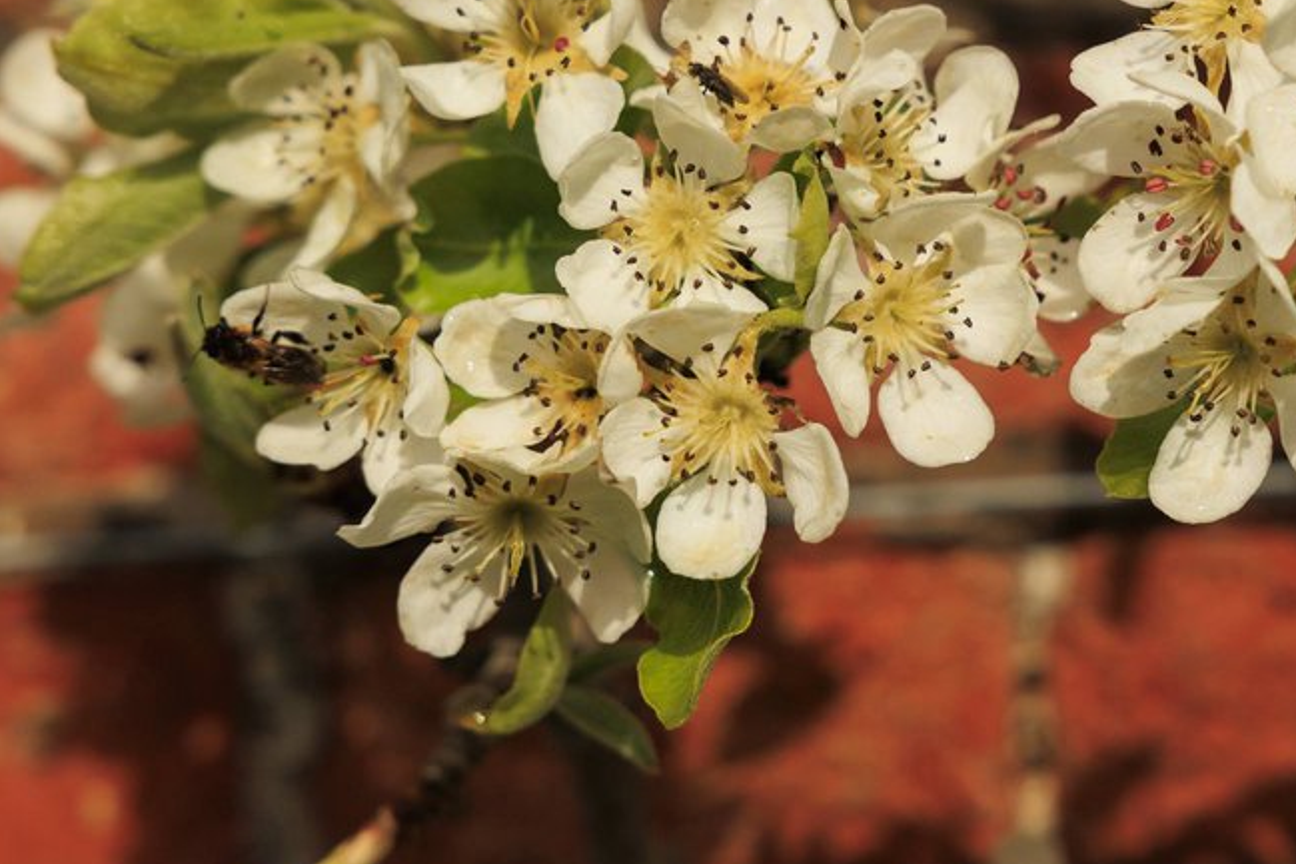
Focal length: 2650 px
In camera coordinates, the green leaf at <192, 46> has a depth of 11.8 inches.
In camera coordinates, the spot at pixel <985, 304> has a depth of 11.2 inches.
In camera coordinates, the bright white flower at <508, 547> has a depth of 11.5 inches.
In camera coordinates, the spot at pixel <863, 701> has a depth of 17.3 inches.
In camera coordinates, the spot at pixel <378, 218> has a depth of 11.8 inches.
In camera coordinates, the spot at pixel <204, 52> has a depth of 11.8 inches.
